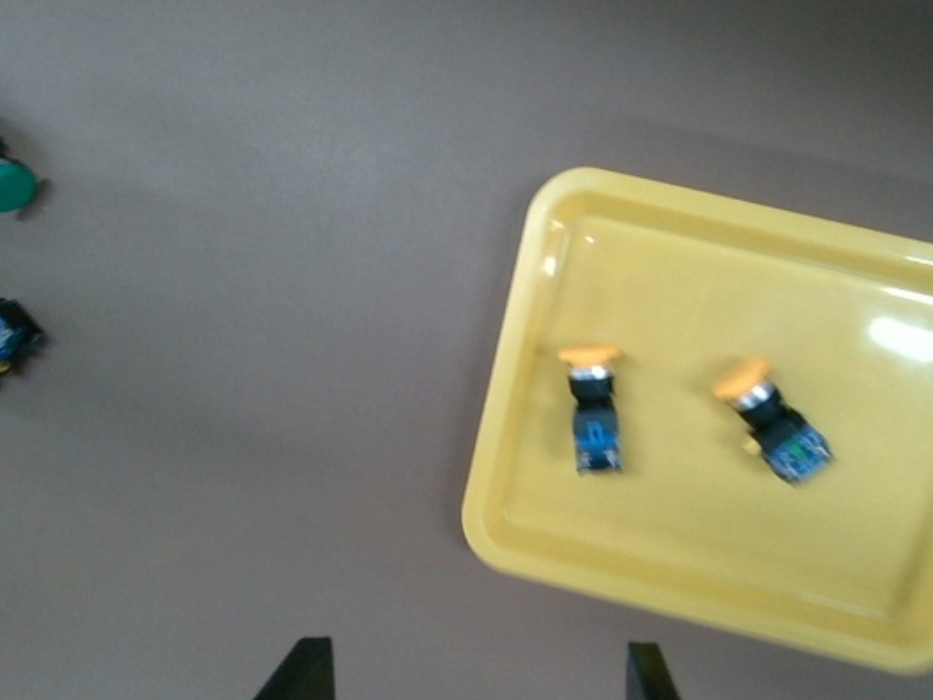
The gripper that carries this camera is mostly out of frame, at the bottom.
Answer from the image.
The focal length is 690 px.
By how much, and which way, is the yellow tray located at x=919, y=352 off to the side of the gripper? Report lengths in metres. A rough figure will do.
Right 0.27 metres
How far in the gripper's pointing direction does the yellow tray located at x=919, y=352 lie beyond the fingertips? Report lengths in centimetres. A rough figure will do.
28 centimetres
